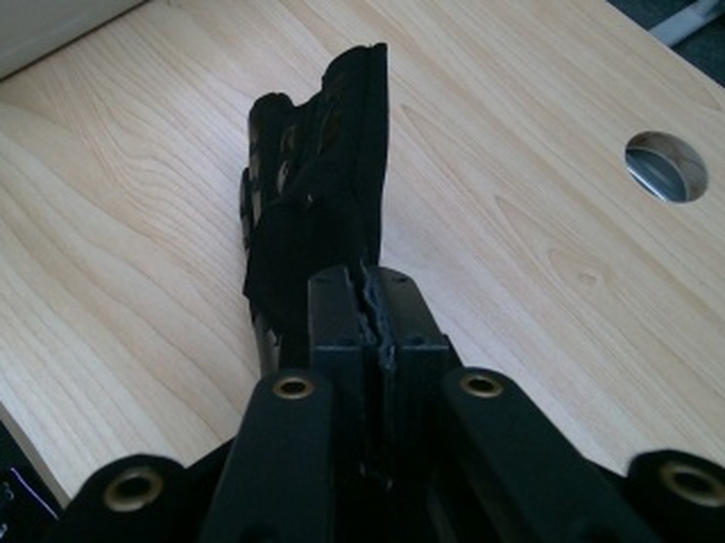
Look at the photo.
- How much distance lies between point (302, 383) and point (456, 392), point to point? Use centimetres.
- roughly 2.2 cm
- Is point (372, 200) farther from the camera than point (717, 191), or is it the other way around?
- point (717, 191)
- Between point (107, 71) and point (449, 428), which is nearer the lens?
- point (449, 428)
- From where this photo was taken, how far away is point (302, 383)? Use centimetres.
- roughly 7.1 cm
- How far away from the viewer does point (134, 256) sit? Use centimetres.
- roughly 22.5 cm
- What's the depth to point (456, 392)? Use centimetres.
- roughly 7.1 cm
